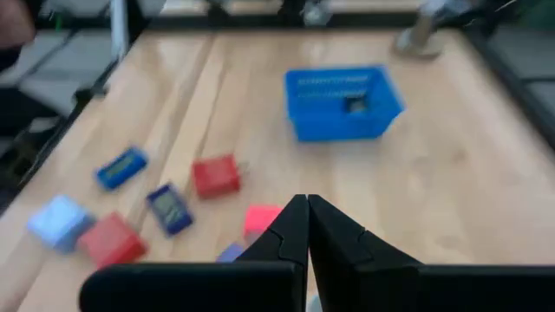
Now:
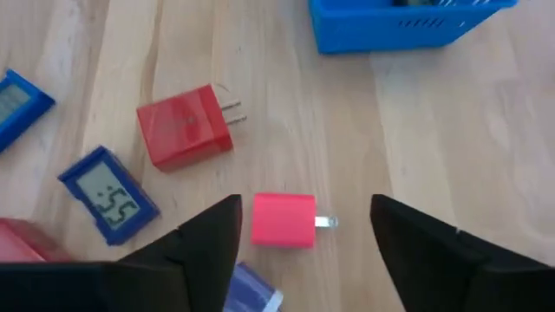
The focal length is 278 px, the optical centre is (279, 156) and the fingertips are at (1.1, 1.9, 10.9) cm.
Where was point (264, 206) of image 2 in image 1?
[253, 212]
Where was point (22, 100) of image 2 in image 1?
[131, 161]
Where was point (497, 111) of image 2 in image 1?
[413, 174]
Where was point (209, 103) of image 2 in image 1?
[230, 163]
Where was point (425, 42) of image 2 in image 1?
[362, 134]
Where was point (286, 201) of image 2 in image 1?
[266, 209]
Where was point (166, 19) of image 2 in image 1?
[214, 122]
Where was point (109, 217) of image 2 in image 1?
[167, 219]
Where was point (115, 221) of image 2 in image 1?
[169, 221]
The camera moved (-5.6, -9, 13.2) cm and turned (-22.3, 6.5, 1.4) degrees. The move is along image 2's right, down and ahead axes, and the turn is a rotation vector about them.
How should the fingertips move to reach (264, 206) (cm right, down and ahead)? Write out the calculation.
In image 1: (253, 212)
Lens distortion: small
Corrected for the turn = (253, 212) rotated by (22.3, -6.5, -1.4) degrees = (220, 103)
Shift in y = 103 - 206 = -103 px
Pixels from centre = 103 - 156 = -53 px
Depth = (focal length × move down - pixels from centre × move ahead) / shift = (278 × (-9) - (-53) × 13.2) / (-103) = (-2502 - (-699.6)) / (-103) = -1802.4 / (-103) = 17.5 cm
Right of the camera = (x - centre x) × depth / focal length = (264 - 279) × 17.5 / 278 = -0.9 cm
Down from the camera = (y - centre y) × depth / focal length = (206 - 156) × 17.5 / 278 = 3.1 cm
From the fingertips = (right, down, depth) - fingertips = (-0.9, 3.1, 17.5) - (1.1, 1.9, 10.9) = (-2.0, 1.2, 6.6) cm
If I closed now, would that point be between the fingertips? no
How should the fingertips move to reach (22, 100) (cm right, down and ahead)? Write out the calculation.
In image 1: (131, 161)
Lens distortion: small
Corrected for the turn = (131, 161) rotated by (22.3, -6.5, -1.4) degrees = (73, 48)
Shift in y = 48 - 100 = -52 px
Pixels from centre = 48 - 156 = -108 px
Depth = (focal length × move down - pixels from centre × move ahead) / shift = (278 × (-9) - (-108) × 13.2) / (-52) = (-2502 - (-1425.6)) / (-52) = -1076.4 / (-52) = 20.7 cm
Right of the camera ≈ -19.5 cm
Down from the camera ≈ -4.3 cm
From the fingertips = (right, down, depth) - fingertips = (-19.5, -4.3, 20.7) - (1.1, 1.9, 10.9) = (-20.6, -6.2, 9.8) cm
If I closed now, would that point be between the fingertips? no
